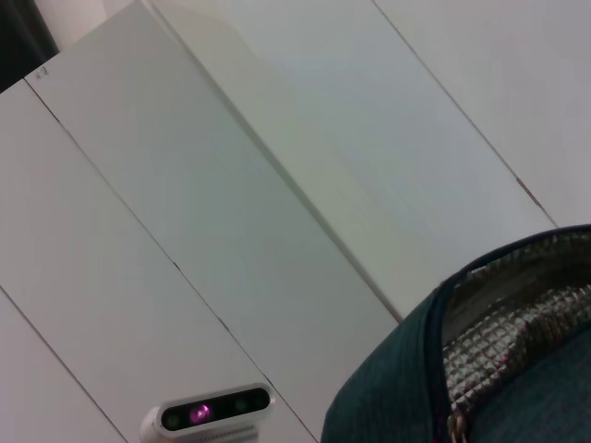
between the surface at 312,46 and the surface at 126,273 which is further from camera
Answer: Looks like the surface at 126,273.
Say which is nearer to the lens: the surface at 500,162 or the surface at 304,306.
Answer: the surface at 500,162
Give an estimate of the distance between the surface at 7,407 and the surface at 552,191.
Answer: ~117.5 centimetres
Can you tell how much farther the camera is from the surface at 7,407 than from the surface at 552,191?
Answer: The gap is 61.7 centimetres.
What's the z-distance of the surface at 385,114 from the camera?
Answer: 76.2 centimetres.
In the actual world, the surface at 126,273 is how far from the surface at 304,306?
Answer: About 41.6 centimetres apart.
